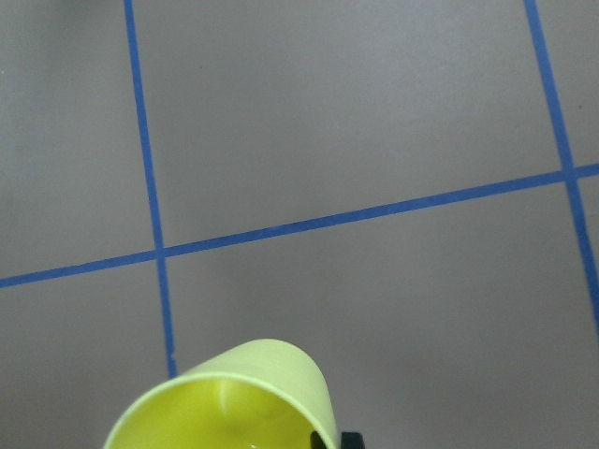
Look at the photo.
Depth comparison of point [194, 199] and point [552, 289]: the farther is point [194, 199].
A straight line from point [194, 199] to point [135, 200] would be 2.7 inches long.
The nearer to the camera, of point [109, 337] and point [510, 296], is point [510, 296].
